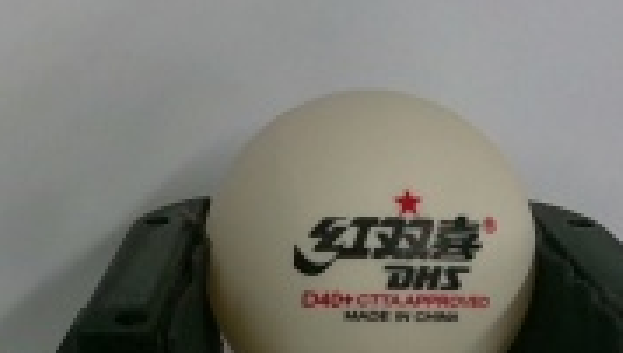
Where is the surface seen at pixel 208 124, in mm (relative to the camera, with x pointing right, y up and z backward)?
(-18, 9, -134)

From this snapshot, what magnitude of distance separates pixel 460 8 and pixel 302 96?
0.035 m

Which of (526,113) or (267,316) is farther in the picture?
(526,113)

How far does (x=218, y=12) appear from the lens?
5.55 inches

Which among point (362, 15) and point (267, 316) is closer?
point (267, 316)

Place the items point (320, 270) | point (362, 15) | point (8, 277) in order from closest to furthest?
point (320, 270) → point (8, 277) → point (362, 15)

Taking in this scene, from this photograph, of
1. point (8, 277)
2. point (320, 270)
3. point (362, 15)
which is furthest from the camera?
point (362, 15)

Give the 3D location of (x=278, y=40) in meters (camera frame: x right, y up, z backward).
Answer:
(-0.006, 0.024, -0.140)

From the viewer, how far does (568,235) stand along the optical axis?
8.2 centimetres

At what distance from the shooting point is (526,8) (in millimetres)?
147

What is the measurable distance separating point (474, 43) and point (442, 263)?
84mm

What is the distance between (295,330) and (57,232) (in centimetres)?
6.9

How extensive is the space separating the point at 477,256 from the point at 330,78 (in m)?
0.074

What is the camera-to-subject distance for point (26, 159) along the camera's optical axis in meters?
0.129

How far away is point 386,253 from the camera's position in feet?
0.221

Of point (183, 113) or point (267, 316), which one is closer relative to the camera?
point (267, 316)

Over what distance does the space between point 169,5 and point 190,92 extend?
0.058 feet

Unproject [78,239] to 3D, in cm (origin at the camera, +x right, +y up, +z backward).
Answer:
(-3.9, -1.1, -12.5)

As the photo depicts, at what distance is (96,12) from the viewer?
0.139 metres

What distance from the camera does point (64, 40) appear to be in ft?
0.448

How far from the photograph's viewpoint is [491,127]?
0.453 ft

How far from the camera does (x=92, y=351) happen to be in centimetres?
6.7
